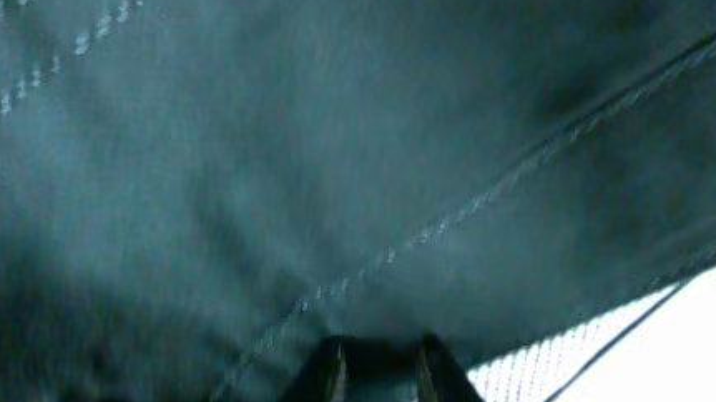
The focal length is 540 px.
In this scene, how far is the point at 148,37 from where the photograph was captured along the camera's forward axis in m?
0.089

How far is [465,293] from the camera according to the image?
0.096 metres

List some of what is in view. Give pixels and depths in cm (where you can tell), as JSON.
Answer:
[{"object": "shorts", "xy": [349, 123], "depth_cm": 9.1}, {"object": "white strip", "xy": [568, 362]}]

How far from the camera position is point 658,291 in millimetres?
99

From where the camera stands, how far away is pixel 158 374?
100 millimetres

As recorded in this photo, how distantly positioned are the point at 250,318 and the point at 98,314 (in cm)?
2.6

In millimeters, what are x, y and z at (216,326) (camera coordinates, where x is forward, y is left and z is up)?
(98, 25, -22)

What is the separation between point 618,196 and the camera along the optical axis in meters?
0.093

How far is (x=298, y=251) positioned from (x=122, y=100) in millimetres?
39

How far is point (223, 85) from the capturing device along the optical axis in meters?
0.090

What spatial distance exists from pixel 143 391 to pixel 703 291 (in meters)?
0.105

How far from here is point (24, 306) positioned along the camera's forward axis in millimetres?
96

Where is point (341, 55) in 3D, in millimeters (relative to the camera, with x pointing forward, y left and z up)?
(88, 3, 24)

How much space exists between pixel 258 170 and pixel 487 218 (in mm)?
41

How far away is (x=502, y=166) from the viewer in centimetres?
9.3
